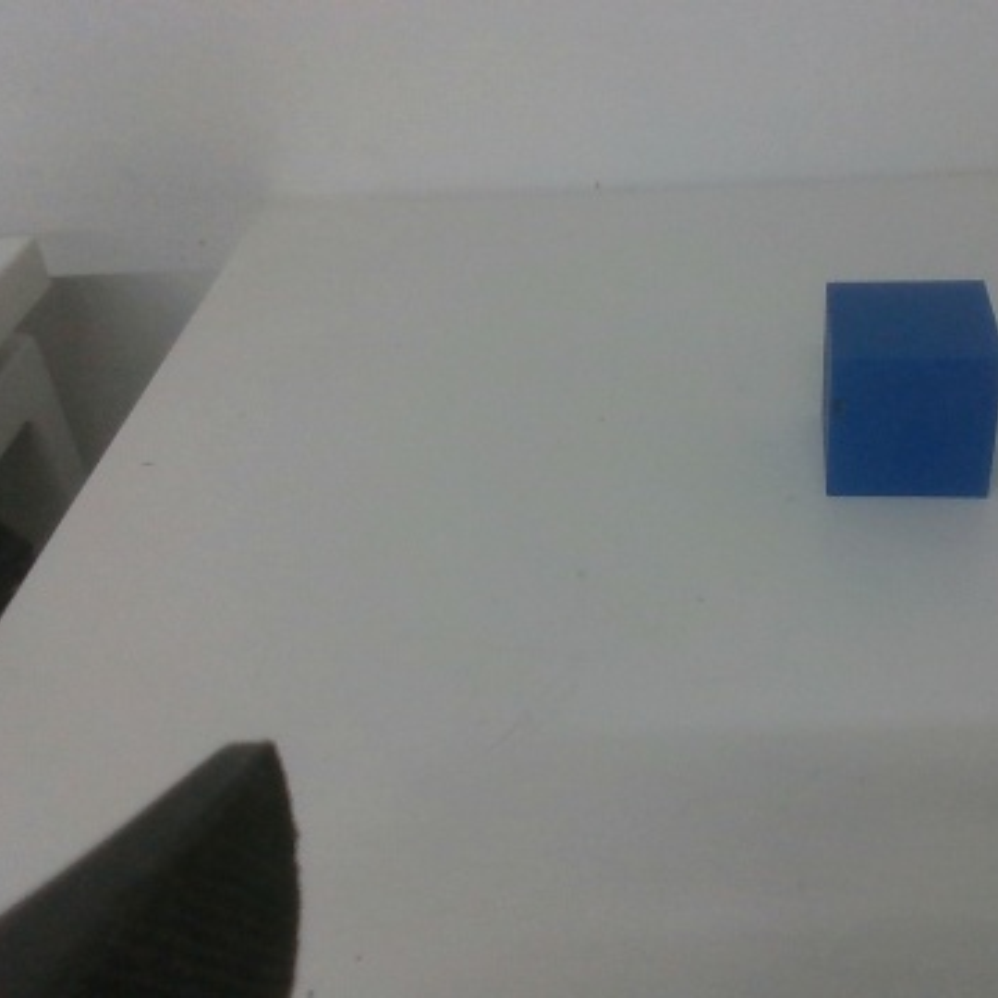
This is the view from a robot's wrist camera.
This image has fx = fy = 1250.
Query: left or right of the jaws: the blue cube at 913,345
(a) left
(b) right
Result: b
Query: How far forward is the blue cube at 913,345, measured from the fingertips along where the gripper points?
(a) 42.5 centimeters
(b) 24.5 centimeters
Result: b
